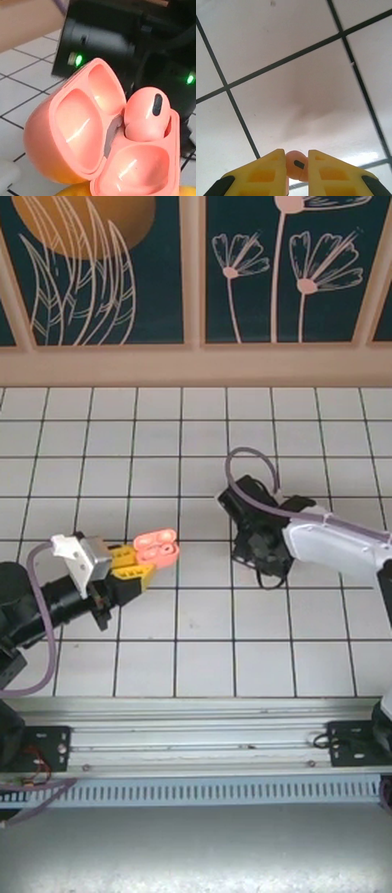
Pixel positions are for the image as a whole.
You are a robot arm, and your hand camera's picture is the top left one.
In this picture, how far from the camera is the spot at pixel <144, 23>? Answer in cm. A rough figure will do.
23 centimeters
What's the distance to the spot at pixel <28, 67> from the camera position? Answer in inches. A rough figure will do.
29 inches
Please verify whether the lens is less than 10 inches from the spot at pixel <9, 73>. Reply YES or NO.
NO
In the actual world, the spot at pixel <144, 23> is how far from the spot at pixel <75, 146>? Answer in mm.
158 millimeters
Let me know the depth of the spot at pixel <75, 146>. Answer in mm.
86 millimeters
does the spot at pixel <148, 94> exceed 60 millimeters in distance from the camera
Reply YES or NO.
YES
